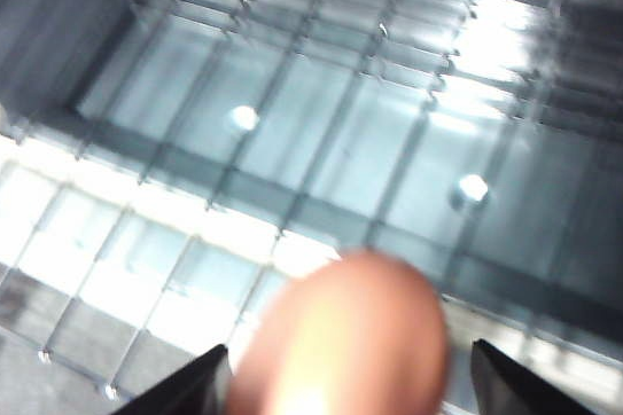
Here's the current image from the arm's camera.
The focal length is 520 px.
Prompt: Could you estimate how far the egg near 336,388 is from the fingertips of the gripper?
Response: 0.027 m.

